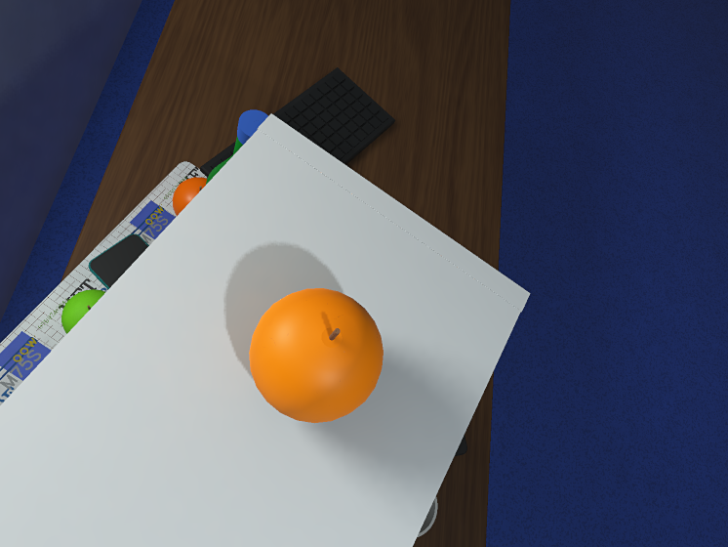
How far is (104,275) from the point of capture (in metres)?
0.702

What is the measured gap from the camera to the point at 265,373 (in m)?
0.251

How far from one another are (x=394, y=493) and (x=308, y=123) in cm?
68.4

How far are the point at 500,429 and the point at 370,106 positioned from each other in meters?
1.069

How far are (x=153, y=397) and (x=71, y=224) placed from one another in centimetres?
138.4

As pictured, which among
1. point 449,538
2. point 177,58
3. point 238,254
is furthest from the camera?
point 177,58

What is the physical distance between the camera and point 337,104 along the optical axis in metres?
0.899

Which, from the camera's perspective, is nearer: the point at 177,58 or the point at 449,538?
the point at 449,538

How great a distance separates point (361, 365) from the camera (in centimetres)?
25.2

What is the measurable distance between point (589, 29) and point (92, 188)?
211.0cm

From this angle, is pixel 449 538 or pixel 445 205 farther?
pixel 445 205

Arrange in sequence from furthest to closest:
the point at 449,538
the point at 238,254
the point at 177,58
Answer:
the point at 177,58 → the point at 449,538 → the point at 238,254

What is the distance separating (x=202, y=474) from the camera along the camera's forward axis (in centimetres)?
26.7

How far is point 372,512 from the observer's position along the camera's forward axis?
28.3 cm

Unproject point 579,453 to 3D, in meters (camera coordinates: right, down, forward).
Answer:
(0.638, 0.534, 1.655)

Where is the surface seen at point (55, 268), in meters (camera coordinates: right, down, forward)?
(-0.772, -0.013, 1.425)

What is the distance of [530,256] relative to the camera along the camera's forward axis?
1.881m

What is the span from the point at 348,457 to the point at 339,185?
0.530ft

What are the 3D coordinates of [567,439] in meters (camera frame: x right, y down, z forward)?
(0.606, 0.492, 1.662)

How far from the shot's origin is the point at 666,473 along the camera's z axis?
171.7 cm

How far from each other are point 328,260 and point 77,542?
0.597 feet

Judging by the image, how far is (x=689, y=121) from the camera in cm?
241.4
